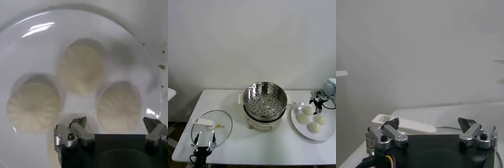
[request] Need the farther of the spot at (134, 54) and the spot at (79, 146) from the camera.
[reply] The spot at (134, 54).
[request] Camera-to-spot at (7, 97) range (centimetres)?
[reply] ~27.1 centimetres.
[request] What's the camera depth reading for the spot at (130, 7) (centimetres)?
[reply] ~27.4 centimetres.
